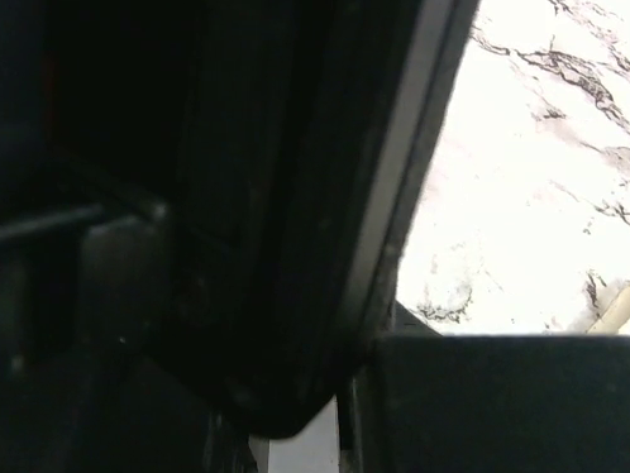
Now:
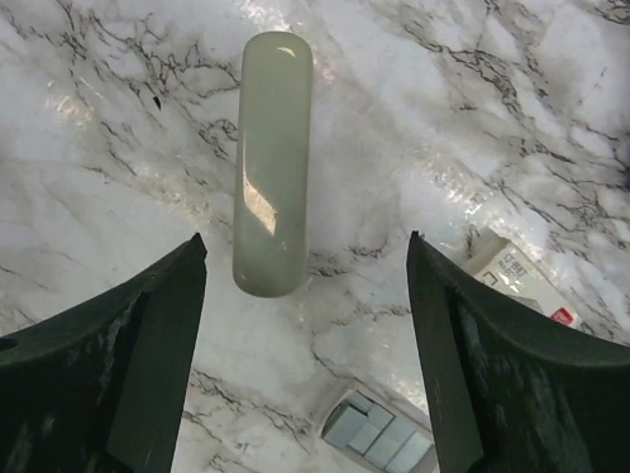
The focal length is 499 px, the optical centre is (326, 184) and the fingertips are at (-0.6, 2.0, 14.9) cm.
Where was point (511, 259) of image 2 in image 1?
out of view
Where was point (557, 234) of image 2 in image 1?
out of view
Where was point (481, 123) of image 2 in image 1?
[574, 132]
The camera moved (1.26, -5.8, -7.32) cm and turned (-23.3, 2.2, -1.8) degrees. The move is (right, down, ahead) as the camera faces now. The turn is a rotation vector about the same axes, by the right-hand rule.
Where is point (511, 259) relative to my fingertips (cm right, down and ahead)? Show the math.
In image 1: out of view, so can't triangulate
Estimated depth ≈ 22.8 cm
Right of the camera = (x - centre x) * depth / focal length = (511 - 326) * 22.8 / 499 = 8.5 cm
Down from the camera = (y - centre y) * depth / focal length = (259 - 184) * 22.8 / 499 = 3.4 cm
Offset = (right, down, depth) - fingertips = (8.5, 3.4, 22.8) - (-0.6, 2.0, 14.9) = (9.1, 1.4, 7.9) cm
Between the fingers? no
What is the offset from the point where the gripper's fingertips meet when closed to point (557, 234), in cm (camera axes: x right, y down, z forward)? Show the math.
In image 1: out of view, so can't triangulate
Estimated depth ≈ 24.3 cm
Right of the camera ≈ 11.4 cm
Down from the camera ≈ 2.4 cm
Offset = (right, down, depth) - fingertips = (11.4, 2.4, 24.3) - (-0.6, 2.0, 14.9) = (12.0, 0.4, 9.4) cm
Between the fingers? no
